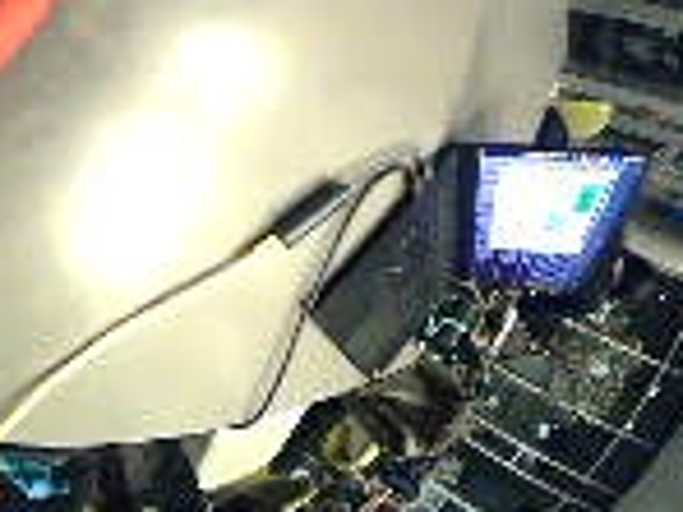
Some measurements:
**Question:** Relative to the camera, is the point at column 422, row 366 farther off than the point at column 320, row 408? Format: JSON
**Answer:** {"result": false}

**Question:** If you measured straight from the point at column 25, row 6 to the point at column 579, row 182 with a ruler, what would you get? (Unit: mm) Format: JSON
**Answer:** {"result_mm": 492}

**Question:** In this picture, how far from the camera is the point at column 473, row 269? (Unit: mm) Format: JSON
**Answer:** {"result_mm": 628}

**Question:** Please determine how far apart the point at column 394, row 242 and the point at column 422, row 366 are. (Unit: mm) Format: JSON
**Answer:** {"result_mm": 1160}

**Question:** distance from camera to the point at column 25, row 6? (Unit: mm) Format: JSON
**Answer:** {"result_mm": 63}

**Question:** The point at column 542, row 265 or the point at column 579, row 182: which one is farther away from the camera? Format: JSON
**Answer:** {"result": "point at column 542, row 265"}

**Question:** the point at column 394, row 242 further than 200 millimeters from cam
Format: JSON
**Answer:** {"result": true}

